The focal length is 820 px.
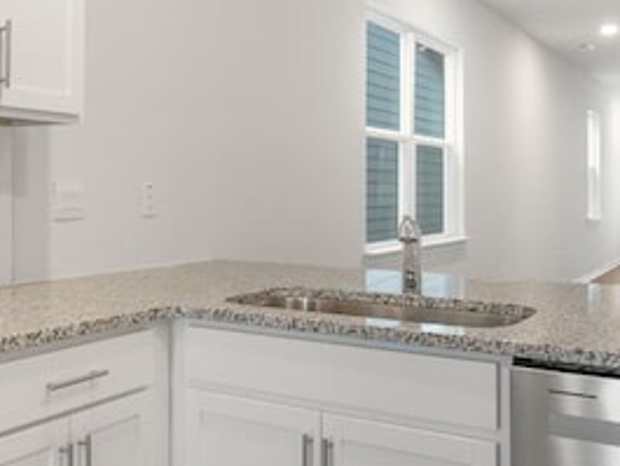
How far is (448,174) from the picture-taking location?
19.0 ft

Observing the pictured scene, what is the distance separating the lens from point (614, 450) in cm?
151

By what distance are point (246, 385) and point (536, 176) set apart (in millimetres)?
6385

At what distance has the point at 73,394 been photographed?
1.72 m

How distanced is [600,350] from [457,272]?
4283mm

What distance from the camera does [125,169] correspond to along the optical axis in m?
2.76

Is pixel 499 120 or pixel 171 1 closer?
pixel 171 1

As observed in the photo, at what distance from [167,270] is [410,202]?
2.63m

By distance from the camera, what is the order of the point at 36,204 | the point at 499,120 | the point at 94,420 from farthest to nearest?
the point at 499,120 > the point at 36,204 > the point at 94,420

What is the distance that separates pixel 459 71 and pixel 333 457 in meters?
4.49

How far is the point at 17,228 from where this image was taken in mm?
2332

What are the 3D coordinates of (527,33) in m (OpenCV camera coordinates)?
(1.93, -1.78, 7.54)

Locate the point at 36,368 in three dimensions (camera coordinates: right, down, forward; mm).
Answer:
(-558, 276, 1622)

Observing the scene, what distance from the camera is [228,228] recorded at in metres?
3.32

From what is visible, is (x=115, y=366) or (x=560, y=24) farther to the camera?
(x=560, y=24)

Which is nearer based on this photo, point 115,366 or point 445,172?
point 115,366

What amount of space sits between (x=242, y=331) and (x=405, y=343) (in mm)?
422

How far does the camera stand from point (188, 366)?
2007mm

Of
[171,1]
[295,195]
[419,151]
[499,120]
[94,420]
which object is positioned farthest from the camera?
[499,120]

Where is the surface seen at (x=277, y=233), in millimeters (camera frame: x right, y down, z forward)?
(-151, 1, 3639)

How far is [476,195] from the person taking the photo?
20.2 feet

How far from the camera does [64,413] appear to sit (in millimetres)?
1695

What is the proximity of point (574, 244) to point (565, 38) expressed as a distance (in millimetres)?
2572
